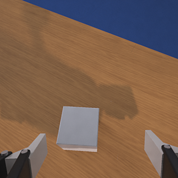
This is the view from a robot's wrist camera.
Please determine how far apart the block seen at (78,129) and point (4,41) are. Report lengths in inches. Close to 10 in.
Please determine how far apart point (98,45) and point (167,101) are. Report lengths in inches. Close to 6 in.
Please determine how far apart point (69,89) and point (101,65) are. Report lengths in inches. Close to 3 in.
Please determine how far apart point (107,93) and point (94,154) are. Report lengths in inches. Close to 4 in.
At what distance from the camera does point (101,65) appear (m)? 0.25 m.
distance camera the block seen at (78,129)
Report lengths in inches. 6 in from the camera.
